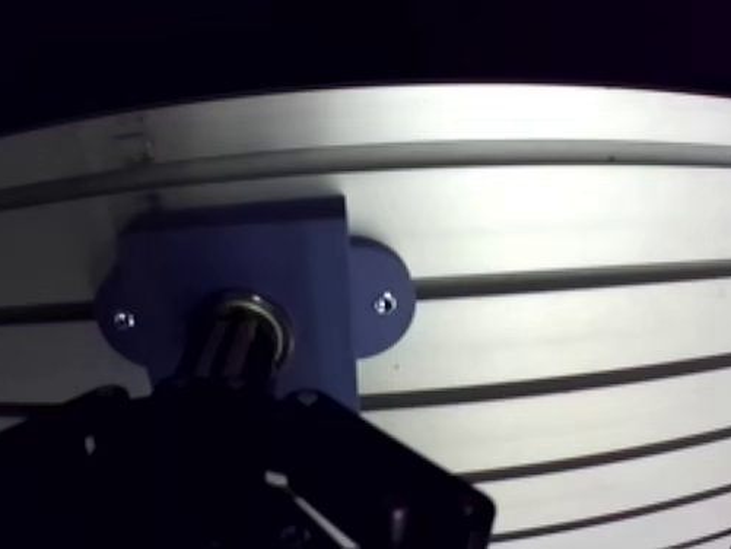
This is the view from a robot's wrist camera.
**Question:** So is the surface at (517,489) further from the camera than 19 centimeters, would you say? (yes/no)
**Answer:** Yes

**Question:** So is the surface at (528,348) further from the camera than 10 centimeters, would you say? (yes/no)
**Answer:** Yes

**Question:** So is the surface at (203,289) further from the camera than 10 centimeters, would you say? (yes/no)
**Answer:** Yes

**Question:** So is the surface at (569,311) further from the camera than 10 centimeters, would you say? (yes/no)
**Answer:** Yes

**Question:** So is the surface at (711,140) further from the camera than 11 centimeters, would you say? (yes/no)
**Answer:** Yes

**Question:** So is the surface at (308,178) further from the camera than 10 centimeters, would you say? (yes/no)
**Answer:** Yes

